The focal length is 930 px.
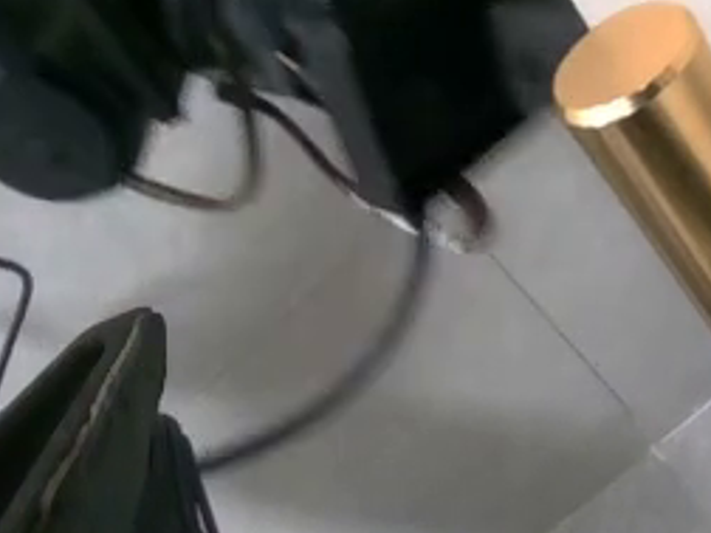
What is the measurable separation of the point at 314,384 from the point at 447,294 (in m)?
0.130

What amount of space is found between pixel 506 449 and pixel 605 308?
0.539 ft

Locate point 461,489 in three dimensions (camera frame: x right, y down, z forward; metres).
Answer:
(0.098, 0.205, 0.838)

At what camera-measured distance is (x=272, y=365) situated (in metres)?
0.728

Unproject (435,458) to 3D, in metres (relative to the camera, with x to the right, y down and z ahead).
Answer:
(0.072, 0.170, 0.810)

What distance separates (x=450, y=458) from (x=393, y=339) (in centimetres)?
14.9

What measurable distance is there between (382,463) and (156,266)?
0.890ft

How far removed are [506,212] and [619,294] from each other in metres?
0.135

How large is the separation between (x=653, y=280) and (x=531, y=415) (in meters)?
0.160

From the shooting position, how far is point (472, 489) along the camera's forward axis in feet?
2.760

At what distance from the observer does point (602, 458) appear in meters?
0.846

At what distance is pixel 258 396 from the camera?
0.744 meters

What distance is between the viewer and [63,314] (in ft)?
2.227

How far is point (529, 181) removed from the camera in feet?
2.201

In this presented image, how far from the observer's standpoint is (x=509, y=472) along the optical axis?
83.7 cm

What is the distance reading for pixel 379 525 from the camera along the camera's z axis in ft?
2.785

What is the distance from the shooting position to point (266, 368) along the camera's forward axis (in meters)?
0.729

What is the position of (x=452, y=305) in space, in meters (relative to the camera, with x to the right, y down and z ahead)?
(0.077, 0.031, 0.722)
